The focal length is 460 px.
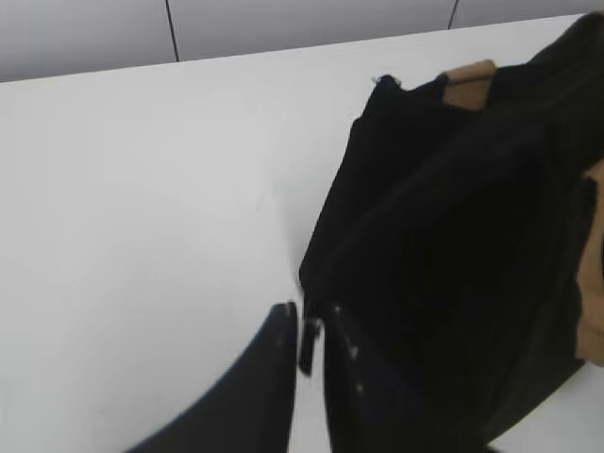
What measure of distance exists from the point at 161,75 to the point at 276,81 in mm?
130

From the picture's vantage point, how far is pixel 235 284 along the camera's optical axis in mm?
347

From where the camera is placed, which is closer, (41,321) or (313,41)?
(41,321)

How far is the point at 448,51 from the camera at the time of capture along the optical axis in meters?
0.559

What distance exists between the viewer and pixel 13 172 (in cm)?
42.1

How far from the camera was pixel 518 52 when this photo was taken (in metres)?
0.560

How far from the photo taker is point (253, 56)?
0.549 m

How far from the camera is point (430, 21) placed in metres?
0.623

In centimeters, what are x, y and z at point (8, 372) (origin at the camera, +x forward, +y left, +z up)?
(29.9, 19.0, -10.2)

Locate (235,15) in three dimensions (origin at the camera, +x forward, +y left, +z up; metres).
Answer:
(0.557, 0.083, 0.236)

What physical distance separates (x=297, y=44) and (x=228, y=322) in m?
0.405

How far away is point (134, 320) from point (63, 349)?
0.153ft

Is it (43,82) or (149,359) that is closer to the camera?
(149,359)

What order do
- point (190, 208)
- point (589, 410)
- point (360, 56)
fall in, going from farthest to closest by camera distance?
point (360, 56) > point (190, 208) > point (589, 410)

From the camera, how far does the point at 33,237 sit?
373mm

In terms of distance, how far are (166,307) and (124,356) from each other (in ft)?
0.139

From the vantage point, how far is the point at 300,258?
36.1 centimetres
